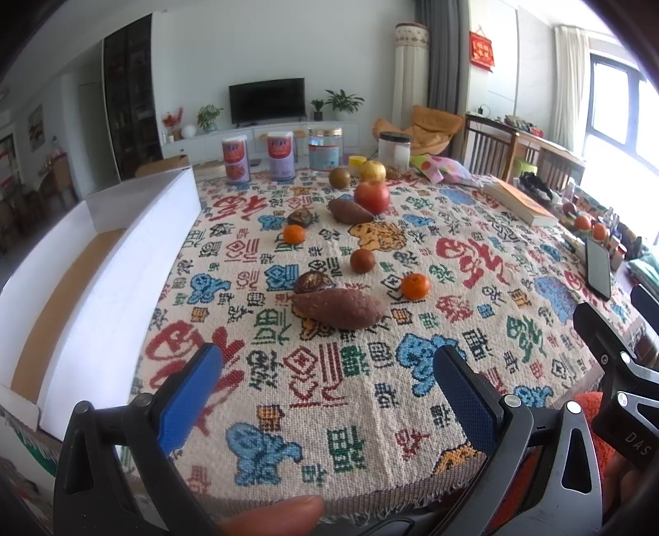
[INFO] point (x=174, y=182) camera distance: 34.0 centimetres
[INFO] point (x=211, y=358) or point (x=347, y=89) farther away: point (x=347, y=89)
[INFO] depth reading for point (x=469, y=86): 170.7 centimetres
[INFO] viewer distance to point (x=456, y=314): 26.5 centimetres
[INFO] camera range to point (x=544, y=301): 27.1 centimetres
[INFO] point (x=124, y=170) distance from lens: 235.2 centimetres
